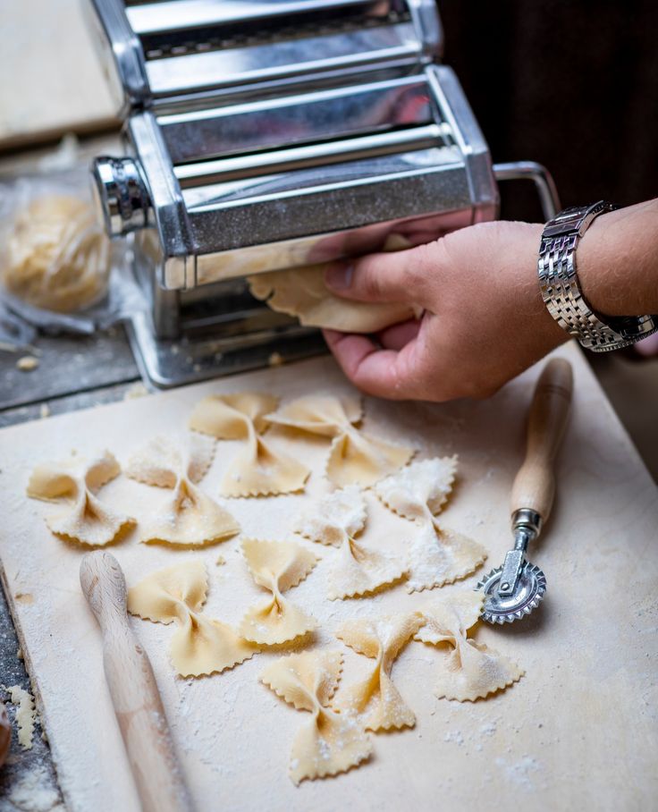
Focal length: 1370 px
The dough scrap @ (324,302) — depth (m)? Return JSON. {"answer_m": 0.846}
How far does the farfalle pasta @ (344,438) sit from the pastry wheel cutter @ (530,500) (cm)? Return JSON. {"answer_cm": 11.9}
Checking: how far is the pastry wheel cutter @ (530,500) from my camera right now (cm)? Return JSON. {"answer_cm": 76.9}
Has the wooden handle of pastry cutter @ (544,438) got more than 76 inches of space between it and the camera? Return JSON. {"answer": false}
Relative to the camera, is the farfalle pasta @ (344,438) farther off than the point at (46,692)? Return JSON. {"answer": true}
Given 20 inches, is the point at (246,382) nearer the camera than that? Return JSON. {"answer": false}
